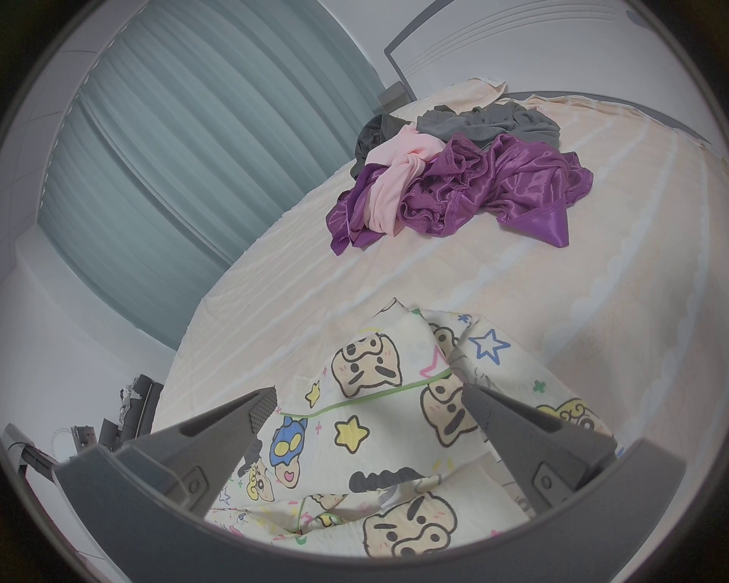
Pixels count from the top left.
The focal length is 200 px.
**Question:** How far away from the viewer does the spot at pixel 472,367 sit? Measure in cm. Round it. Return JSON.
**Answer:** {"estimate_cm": 12}

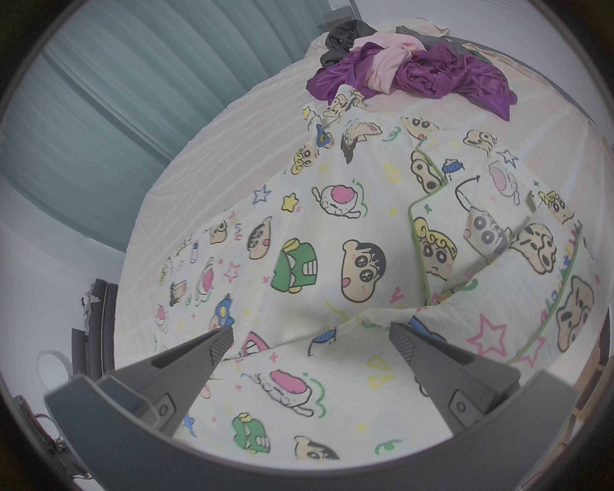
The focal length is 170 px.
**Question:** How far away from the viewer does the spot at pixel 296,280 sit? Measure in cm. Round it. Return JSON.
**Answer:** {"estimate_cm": 14}

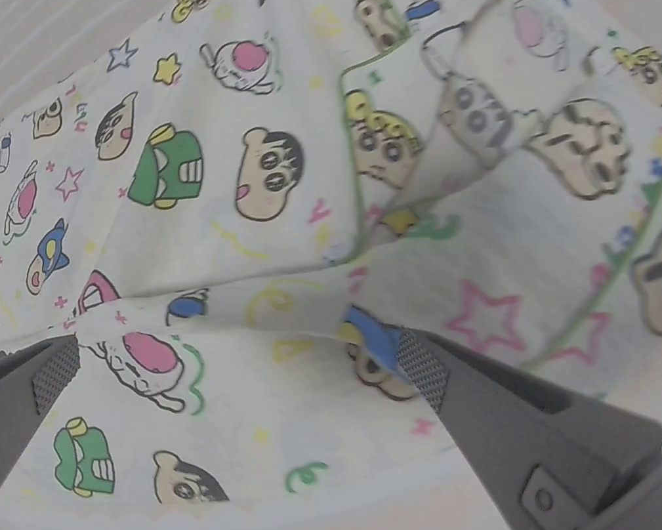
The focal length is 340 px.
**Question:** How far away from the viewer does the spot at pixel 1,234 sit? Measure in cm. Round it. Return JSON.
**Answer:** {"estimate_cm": 19}

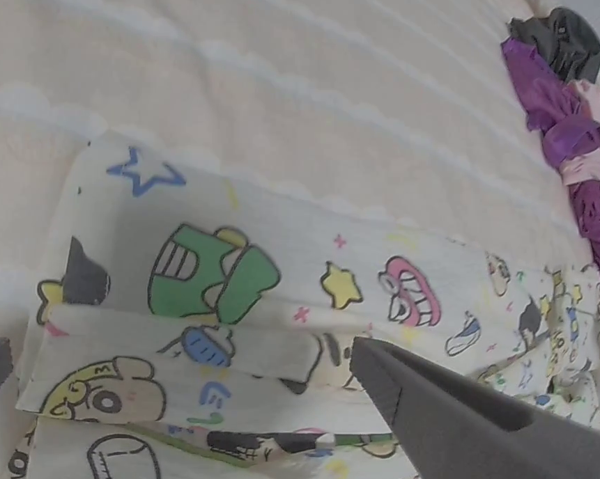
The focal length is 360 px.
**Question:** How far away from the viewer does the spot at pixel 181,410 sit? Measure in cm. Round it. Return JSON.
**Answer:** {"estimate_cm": 11}

